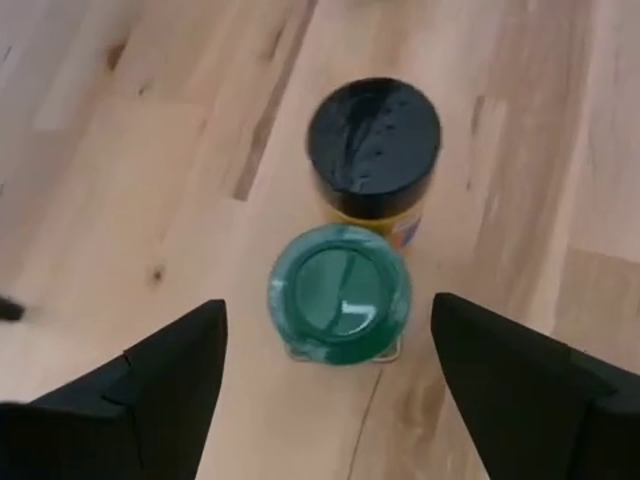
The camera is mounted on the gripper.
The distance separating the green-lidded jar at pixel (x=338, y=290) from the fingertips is 0.026 m.
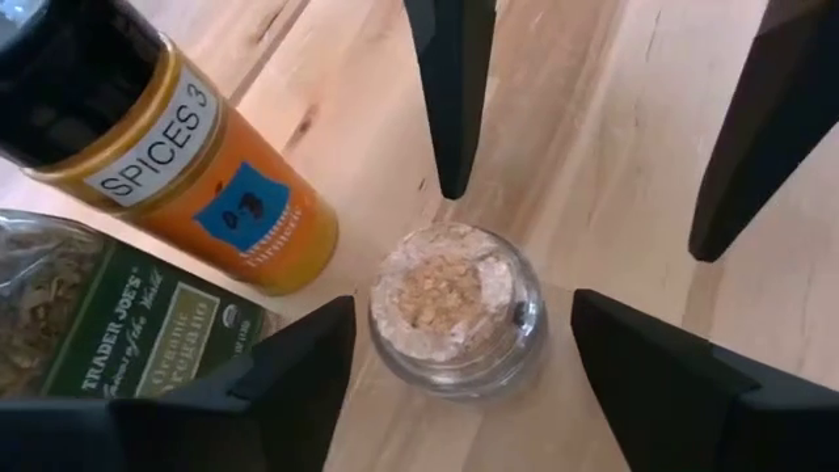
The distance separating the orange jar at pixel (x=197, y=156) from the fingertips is 0.079 m.
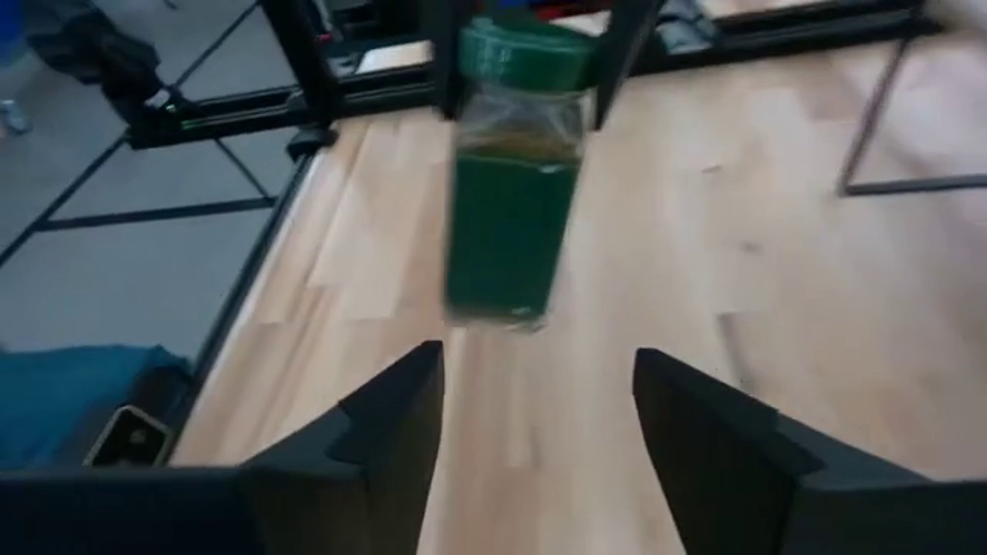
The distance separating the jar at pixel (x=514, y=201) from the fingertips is 0.072 m.
